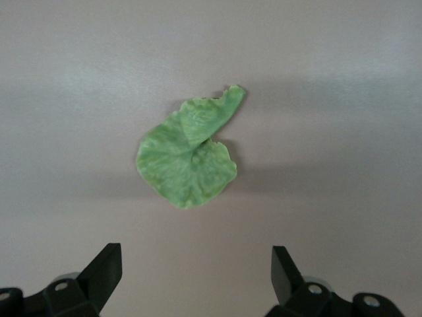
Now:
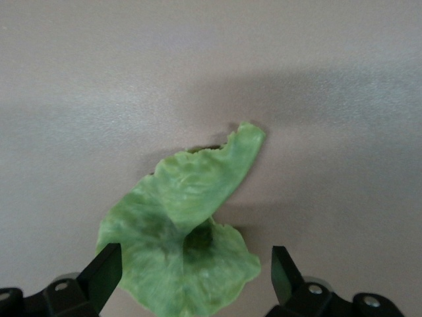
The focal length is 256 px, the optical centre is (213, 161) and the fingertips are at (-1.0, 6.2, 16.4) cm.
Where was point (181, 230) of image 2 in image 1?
[192, 144]
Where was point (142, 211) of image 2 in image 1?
[167, 135]
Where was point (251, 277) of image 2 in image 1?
[231, 179]
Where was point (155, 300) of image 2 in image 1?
[170, 193]
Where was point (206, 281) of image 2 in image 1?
[203, 181]
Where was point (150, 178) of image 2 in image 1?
[176, 113]
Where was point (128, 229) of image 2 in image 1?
[158, 145]
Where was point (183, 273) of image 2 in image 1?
[190, 175]
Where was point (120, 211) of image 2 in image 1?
[154, 134]
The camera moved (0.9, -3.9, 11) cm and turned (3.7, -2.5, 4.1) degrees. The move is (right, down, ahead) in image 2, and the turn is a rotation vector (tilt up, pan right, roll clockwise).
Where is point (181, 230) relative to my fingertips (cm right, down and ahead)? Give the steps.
In image 1: (192, 144)
Lens distortion: small
Without the rotation = (192, 144) rotated by (-3.7, 2.5, -4.1) degrees = (203, 162)
Disparity in y = 162 − 230 = -68 px
Pixels from centre = 162 − 161 = 1 px
Depth = (focal length × move down − pixels from centre × move ahead) / disparity = (256 × (-3.9) − 1 × 11) / (-68) = (-998.4 − 11) / (-68) = -1009.4 / (-68) = 14.8 cm
Right of the camera = (x − centre x) × depth / focal length = (181 − 213) × 14.8 / 256 = -1.9 cm
Down from the camera = (y − centre y) × depth / focal length = (230 − 161) × 14.8 / 256 = 4.0 cm
Offset = (right, down, depth) − fingertips = (-1.9, 4.0, 14.8) − (-1.0, 6.2, 16.4) = (-0.9, -2.2, -1.6) cm
Between the fingers? no
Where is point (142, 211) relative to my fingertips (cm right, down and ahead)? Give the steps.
In image 1: (167, 135)
Lens distortion: small
Without the rotation = (167, 135) rotated by (-3.7, 2.5, -4.1) degrees = (177, 155)
Disparity in y = 155 − 211 = -56 px
Pixels from centre = 155 − 161 = -6 px
Depth = (focal length × move down − pixels from centre × move ahead) / disparity = (256 × (-3.9) − (-6) × 11) / (-56) = (-998.4 − (-66)) / (-56) = -932.4 / (-56) = 16.6 cm
Right of the camera = (x − centre x) × depth / focal length = (142 − 213) × 16.6 / 256 = -4.6 cm
Down from the camera = (y − centre y) × depth / focal length = (211 − 161) × 16.6 / 256 = 3.2 cm
Offset = (right, down, depth) − fingertips = (-4.6, 3.2, 16.6) − (-1.0, 6.2, 16.4) = (-3.6, -3.0, 0.2) cm
Between the fingers? no
